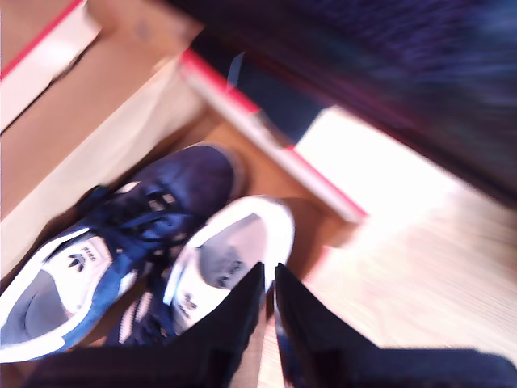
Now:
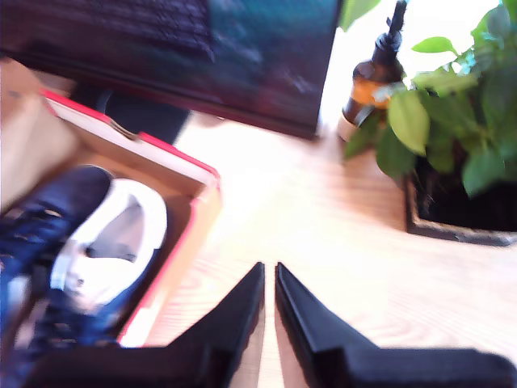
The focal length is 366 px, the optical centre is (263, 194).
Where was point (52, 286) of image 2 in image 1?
[164, 301]
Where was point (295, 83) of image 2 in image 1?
out of view
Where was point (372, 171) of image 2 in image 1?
out of view
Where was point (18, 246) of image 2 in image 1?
[129, 242]
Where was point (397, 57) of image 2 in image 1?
out of view
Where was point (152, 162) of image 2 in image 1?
[288, 166]
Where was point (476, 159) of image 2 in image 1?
out of view
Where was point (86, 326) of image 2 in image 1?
hidden
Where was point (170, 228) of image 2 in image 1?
hidden
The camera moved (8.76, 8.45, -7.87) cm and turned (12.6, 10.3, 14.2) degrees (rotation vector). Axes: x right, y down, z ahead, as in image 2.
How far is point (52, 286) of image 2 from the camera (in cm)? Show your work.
In image 1: (164, 301)
Lens distortion: small
With the camera's turn undone = (164, 301) rotated by (-12.6, -10.3, -14.2) degrees = (121, 441)
Disparity in y = 441 - 286 = 155 px
Pixels from centre = 441 - 194 = 247 px
Depth = (focal length × move down - pixels from centre × move ahead) / disparity = (366 × 8.45 - 247 × (-7.87)) / 155 = (3092.7 - (-1943.89)) / 155 = 5036.59 / 155 = 32.5 cm
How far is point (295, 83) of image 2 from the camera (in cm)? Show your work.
In image 1: out of view, so can't triangulate
Depth ≈ 31.4 cm
